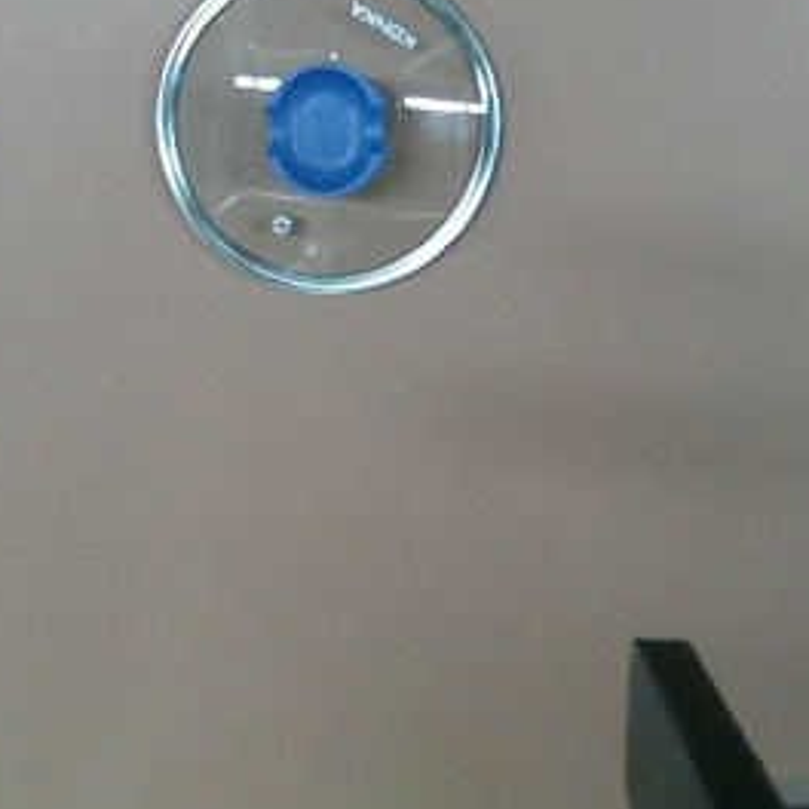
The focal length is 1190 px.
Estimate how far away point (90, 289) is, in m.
0.623
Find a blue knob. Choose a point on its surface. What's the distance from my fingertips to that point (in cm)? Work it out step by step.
Where the fingertips would meet: pixel (281, 707), depth ≈ 16.4 cm
Blue knob: pixel (323, 114), depth ≈ 54.7 cm
Forward = object depth - fingertip depth = 54.7 - 16.4 = 38.3 cm
Right of the fingertips ≈ -0.5 cm
Down from the fingertips ≈ -12.8 cm
Distance = √(forward² + right² + down²) = √(38.3² + (-0.5)² + (-12.8)²) = 40.4 cm
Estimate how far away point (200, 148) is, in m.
0.610
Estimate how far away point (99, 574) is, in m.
0.650
